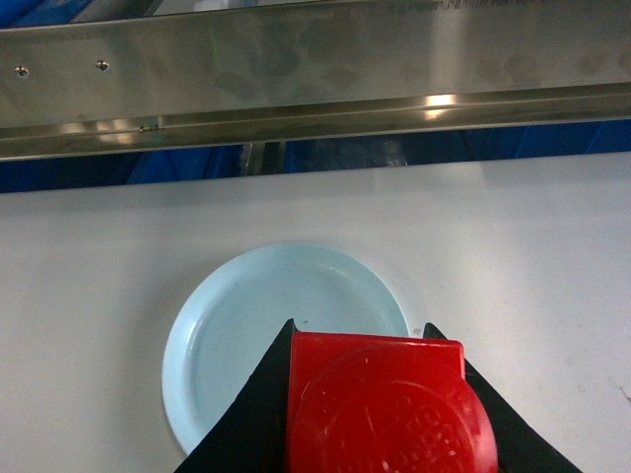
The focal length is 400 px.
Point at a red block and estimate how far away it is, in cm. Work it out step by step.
Position in the image: (379, 409)
Edge pixels: (288, 402), (480, 402)
Size in the image = 480 - 288 = 192 px
Real size ≈ 3.2 cm
Distance from the camera = focal length · real size / size in the image = 400 · 3.2 / 192 = 6.7 cm
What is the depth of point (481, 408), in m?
0.064
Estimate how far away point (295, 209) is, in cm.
38.7
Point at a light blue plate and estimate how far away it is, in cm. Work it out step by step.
Position in the image: (247, 325)
Edge pixels: (162, 382), (370, 270)
Size in the image = √((370 - 162)² + (382 - 270)²) = 236 px
Real size ≈ 18.0 cm
Distance from the camera = focal length · real size / size in the image = 400 · 18.0 / 236 = 30.5 cm
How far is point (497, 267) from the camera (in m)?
0.340
